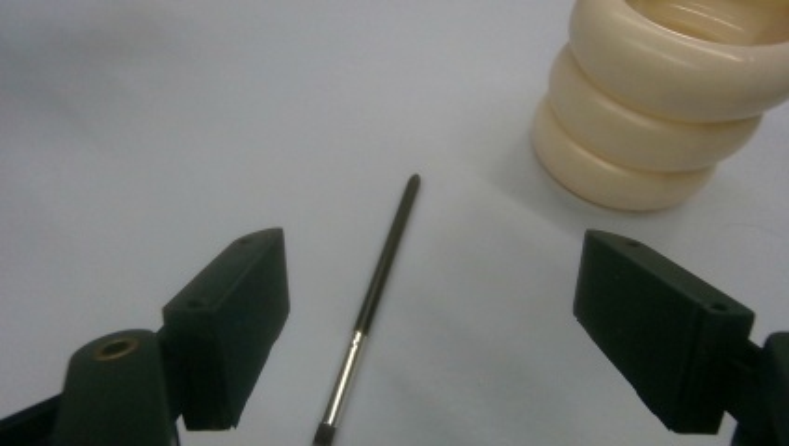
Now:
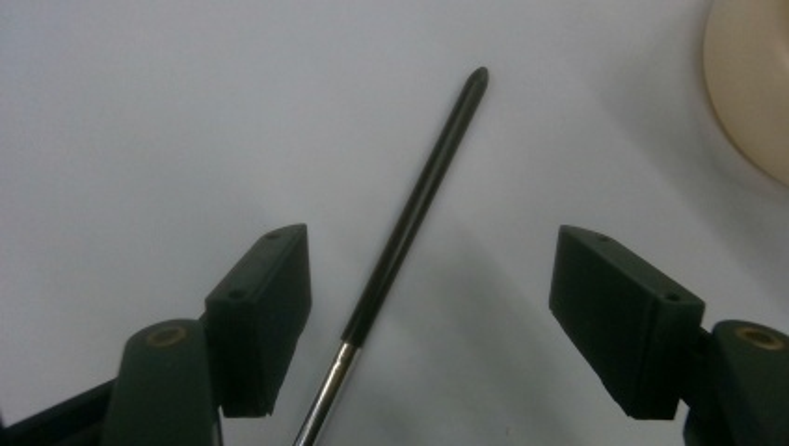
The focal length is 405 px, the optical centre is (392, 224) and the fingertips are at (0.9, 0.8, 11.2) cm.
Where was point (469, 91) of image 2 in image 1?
[411, 185]
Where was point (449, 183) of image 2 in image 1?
[408, 235]
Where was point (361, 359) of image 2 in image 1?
[369, 346]
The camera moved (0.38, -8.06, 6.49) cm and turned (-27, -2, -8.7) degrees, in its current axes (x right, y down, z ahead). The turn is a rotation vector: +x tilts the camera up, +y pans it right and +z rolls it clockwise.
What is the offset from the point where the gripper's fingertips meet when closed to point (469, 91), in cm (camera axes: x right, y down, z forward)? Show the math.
Same point in image 1: (411, 185)
Lens distortion: small
Corrected for the turn = (411, 185) rotated by (27, 2, 8.7) degrees = (453, -28)
Disparity in y = -28 − 91 = -119 px
Pixels from centre = -28 − 224 = -252 px
Depth = (focal length × move down − pixels from centre × move ahead) ÷ disparity = (405 × (-8.06) − (-252) × 6.49) ÷ (-119) = (-3264.3 − (-1635.48)) ÷ (-119) = -1628.82 ÷ (-119) = 13.7 cm
Right of the camera = (x − centre x) × depth ÷ focal length = (469 − 392) × 13.7 ÷ 405 = 2.6 cm
Down from the camera = (y − centre y) × depth ÷ focal length = (91 − 224) × 13.7 ÷ 405 = -4.5 cm
From the fingertips = (right, down, depth) − fingertips = (2.6, -4.5, 13.7) − (0.9, 0.8, 11.2) = (1.7, -5.3, 2.5) cm
Between the fingers? no
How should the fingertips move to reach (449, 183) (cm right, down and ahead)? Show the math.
Same point in image 1: (408, 235)
Lens distortion: small
Corrected for the turn = (408, 235) rotated by (27, 2, 8.7) degrees = (439, 36)
Disparity in y = 36 − 183 = -147 px
Pixels from centre = 36 − 224 = -188 px
Depth = (focal length × move down − pixels from centre × move ahead) ÷ disparity = (405 × (-8.06) − (-188) × 6.49) ÷ (-147) = (-3264.3 − (-1220.12)) ÷ (-147) = -2044.18 ÷ (-147) = 13.9 cm
Right of the camera = (x − centre x) × depth ÷ focal length = (449 − 392) × 13.9 ÷ 405 = 2.0 cm
Down from the camera = (y − centre y) × depth ÷ focal length = (183 − 224) × 13.9 ÷ 405 = -1.4 cm
From the fingertips = (right, down, depth) − fingertips = (2.0, -1.4, 13.9) − (0.9, 0.8, 11.2) = (1.1, -2.2, 2.7) cm
Between the fingers? no
